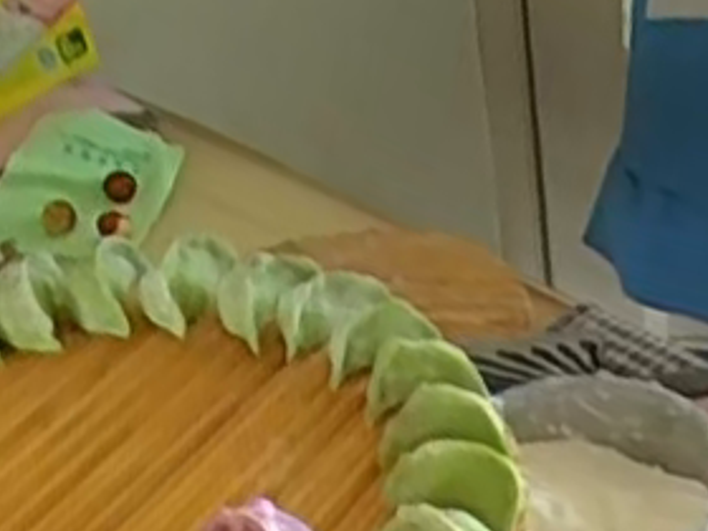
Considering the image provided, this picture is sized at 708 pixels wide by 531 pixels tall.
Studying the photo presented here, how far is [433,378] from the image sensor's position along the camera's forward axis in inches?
26.34

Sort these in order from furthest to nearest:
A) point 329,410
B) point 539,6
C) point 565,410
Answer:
1. point 539,6
2. point 565,410
3. point 329,410

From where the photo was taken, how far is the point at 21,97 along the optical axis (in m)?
1.282

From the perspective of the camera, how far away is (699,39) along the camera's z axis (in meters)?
1.308

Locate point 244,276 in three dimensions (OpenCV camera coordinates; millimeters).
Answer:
(-55, 6, 748)

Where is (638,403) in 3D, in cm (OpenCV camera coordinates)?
(16.4, 7.9, 84.3)

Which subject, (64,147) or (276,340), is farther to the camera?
(64,147)

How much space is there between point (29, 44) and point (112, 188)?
17.2 centimetres

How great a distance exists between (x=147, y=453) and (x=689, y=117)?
776 millimetres

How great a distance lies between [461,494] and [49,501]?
0.189m

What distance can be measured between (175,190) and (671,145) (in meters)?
0.449

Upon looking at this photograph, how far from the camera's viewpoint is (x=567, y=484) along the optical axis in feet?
2.708

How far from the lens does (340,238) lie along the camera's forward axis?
1.107 meters

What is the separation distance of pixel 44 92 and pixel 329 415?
698 millimetres

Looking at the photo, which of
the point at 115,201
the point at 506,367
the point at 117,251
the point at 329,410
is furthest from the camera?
the point at 115,201

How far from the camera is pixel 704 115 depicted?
131.2 centimetres

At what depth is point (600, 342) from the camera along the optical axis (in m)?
0.959

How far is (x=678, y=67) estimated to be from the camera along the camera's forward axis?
4.296ft

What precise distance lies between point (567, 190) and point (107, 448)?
3.597 ft

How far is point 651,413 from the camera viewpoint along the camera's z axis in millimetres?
841

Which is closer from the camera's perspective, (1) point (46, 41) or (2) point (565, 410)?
(2) point (565, 410)

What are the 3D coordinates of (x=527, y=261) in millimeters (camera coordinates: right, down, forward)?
(213, -5, 1819)

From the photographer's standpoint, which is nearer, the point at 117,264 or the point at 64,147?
the point at 117,264
